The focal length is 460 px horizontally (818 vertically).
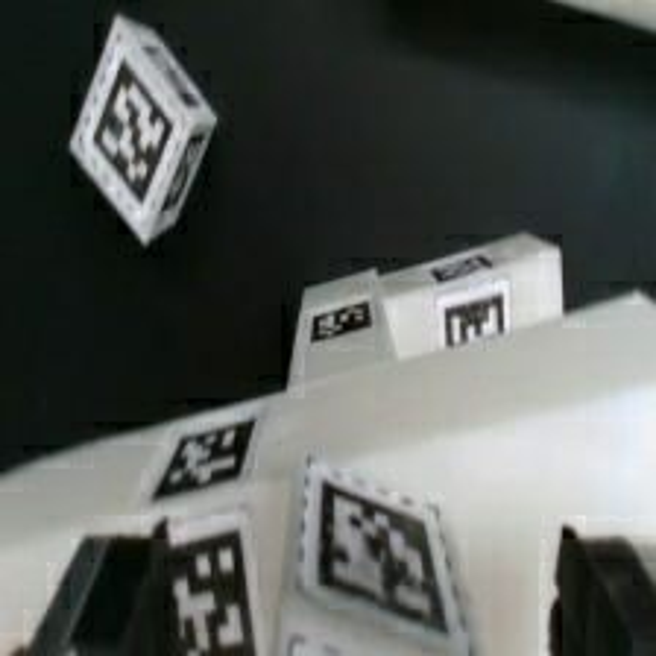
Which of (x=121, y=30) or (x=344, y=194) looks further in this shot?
(x=344, y=194)

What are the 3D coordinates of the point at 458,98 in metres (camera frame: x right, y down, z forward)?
(0.049, -0.049, 0.179)

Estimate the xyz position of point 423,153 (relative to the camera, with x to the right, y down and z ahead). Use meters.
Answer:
(0.036, -0.037, 0.182)

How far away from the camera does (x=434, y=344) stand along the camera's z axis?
6.37 inches

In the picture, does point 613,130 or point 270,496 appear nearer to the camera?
point 270,496

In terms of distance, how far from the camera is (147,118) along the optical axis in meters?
0.153

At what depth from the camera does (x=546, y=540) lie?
3.66 inches

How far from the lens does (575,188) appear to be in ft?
0.600

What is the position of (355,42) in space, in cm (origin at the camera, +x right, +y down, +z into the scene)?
(0.9, -6.0, 17.7)

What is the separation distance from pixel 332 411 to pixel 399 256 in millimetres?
89

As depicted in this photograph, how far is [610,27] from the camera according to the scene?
17.5 cm

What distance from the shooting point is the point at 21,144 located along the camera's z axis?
18.4 cm

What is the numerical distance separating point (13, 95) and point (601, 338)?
208 mm

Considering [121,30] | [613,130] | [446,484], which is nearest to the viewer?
[446,484]

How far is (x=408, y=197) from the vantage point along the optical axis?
0.606 ft

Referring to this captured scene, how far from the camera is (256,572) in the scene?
3.81 inches

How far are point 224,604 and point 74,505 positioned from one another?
0.039 m

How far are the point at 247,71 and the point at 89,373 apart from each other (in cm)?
9.9

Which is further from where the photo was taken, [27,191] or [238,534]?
[27,191]

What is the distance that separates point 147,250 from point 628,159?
192mm

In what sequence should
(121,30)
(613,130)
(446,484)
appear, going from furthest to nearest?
(613,130) > (121,30) > (446,484)

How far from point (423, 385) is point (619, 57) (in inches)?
5.09

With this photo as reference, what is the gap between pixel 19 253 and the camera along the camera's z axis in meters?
0.190
